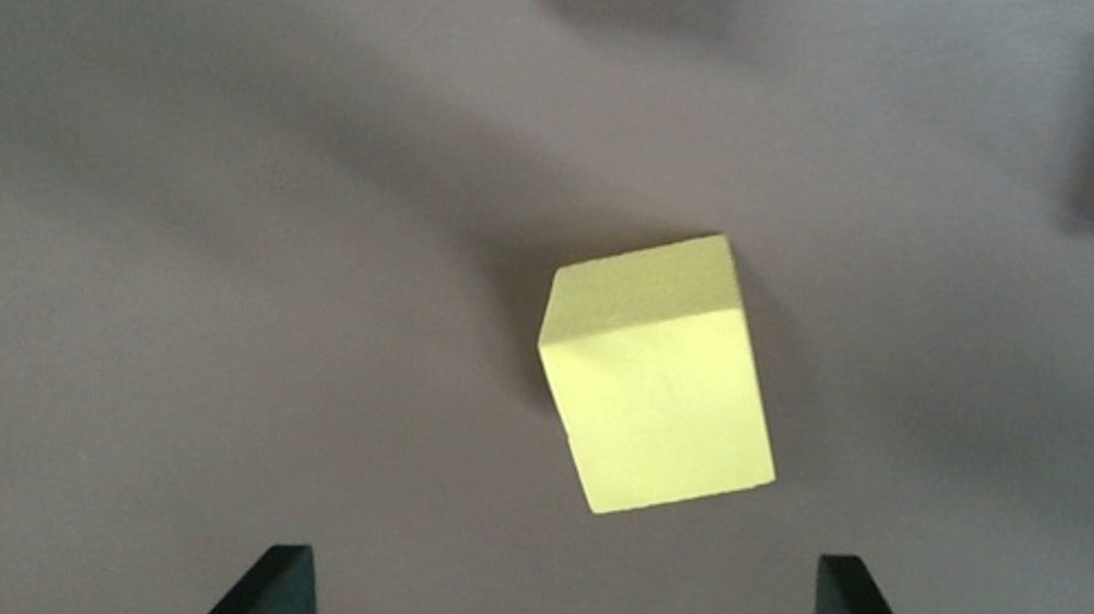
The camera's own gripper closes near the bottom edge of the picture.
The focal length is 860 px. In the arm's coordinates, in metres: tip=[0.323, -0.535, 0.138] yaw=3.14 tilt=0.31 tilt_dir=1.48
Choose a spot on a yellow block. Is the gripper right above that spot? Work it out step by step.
Yellow block: at (646, 342)
Spot straight below the gripper: (592, 370)
Error right in the picture ≈ 0.016 m
Error up in the picture ≈ 0.010 m
Picture right, in the arm's axes = (cos(yaw), sin(yaw)) = (cos(3.14), sin(3.14)) = (-1.000, 0.002)
Picture up, in the arm's axes = (-sin(yaw), cos(yaw)) = (-0.002, -1.000)
Move = error right * picture right + error up * picture up = 0.016 * (-1.000, 0.002) + 0.010 * (-0.002, -1.000) = (-0.016, -0.010) m
New position = tip + move = (0.323, -0.535) + (-0.016, -0.010) = (0.307, -0.545) m
Length of the move = sqrt((-0.016)^2 + (-0.010)^2) = 0.019 m
Lined up (within 0.02 m)? 0.019 < 0.02, so yes
